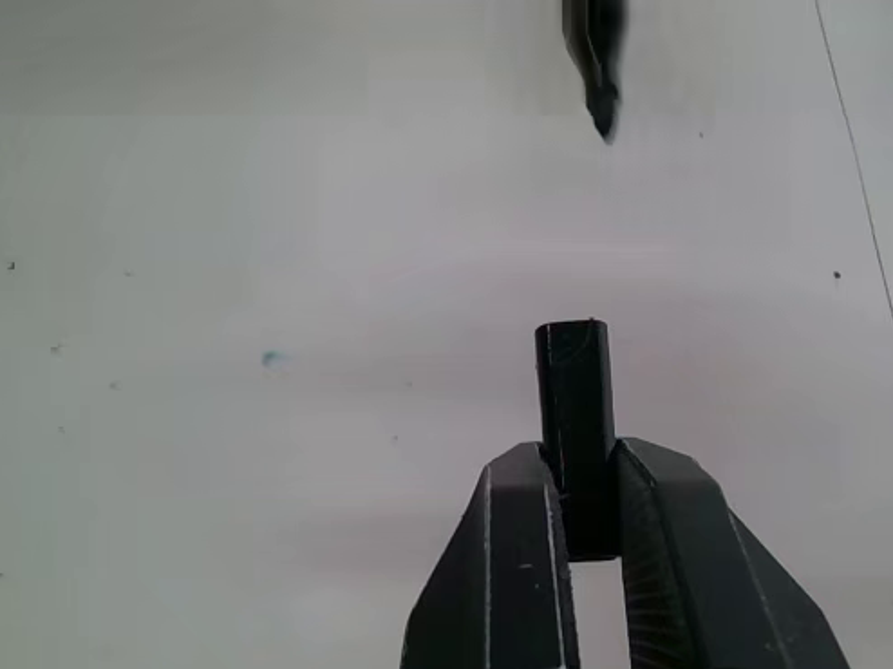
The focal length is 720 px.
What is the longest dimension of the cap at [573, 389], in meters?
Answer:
around 0.033 meters
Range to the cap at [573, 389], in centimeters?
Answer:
Somewhere near 9.9 centimeters.
